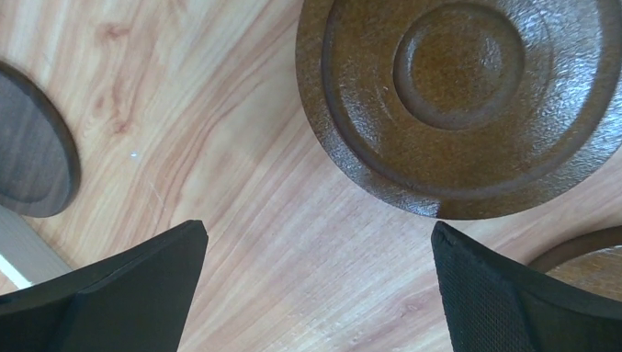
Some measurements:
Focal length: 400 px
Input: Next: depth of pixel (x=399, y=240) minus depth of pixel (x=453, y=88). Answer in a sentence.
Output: Pixel (x=399, y=240) is more remote from the camera than pixel (x=453, y=88) by 0.035 m.
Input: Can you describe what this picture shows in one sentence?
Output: Round brown and dark grey discs lie on a light wood-grain surface, with a grey strip at the left edge and two black gripper fingers at the bottom.
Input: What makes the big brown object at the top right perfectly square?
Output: It isn't square; it's round.
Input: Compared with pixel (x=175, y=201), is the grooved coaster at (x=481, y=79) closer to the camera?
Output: Yes.
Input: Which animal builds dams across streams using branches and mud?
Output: The beaver
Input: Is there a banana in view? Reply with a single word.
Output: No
